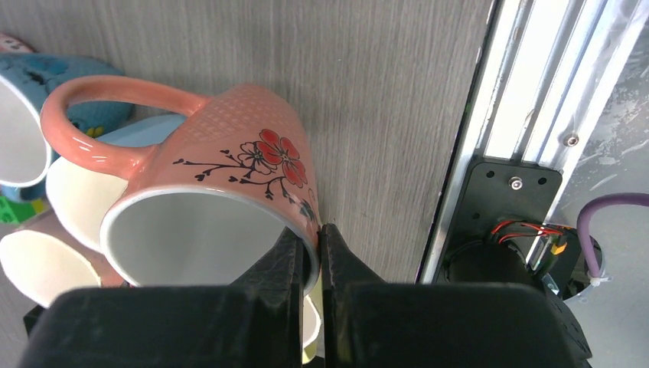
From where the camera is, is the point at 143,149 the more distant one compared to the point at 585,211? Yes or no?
No
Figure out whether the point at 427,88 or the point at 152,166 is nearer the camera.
The point at 152,166, by the look of it.
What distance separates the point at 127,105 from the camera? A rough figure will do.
28 cm, roughly.
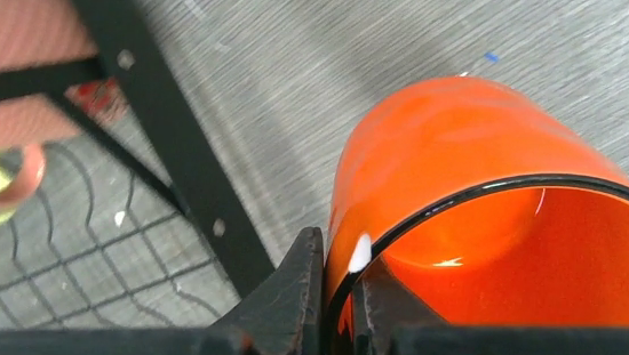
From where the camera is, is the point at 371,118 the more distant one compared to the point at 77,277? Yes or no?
No
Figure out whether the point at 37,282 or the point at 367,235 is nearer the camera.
The point at 367,235, by the look of it.
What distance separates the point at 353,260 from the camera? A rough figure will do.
10 cm, roughly.
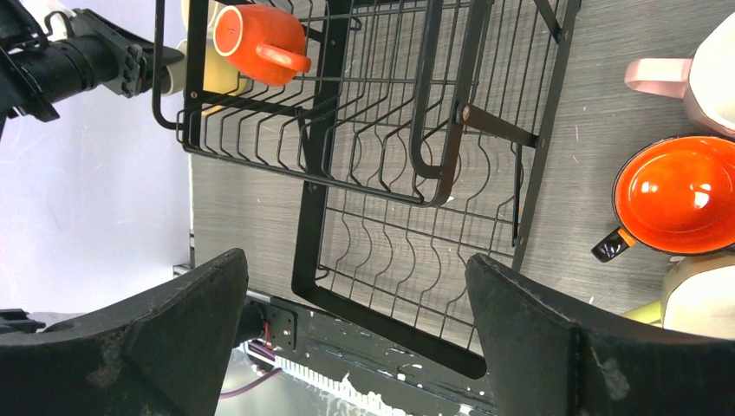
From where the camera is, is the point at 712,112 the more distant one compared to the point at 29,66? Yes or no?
No
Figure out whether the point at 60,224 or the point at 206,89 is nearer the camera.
The point at 206,89, by the look of it.
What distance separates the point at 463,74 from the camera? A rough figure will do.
20 cm, roughly.
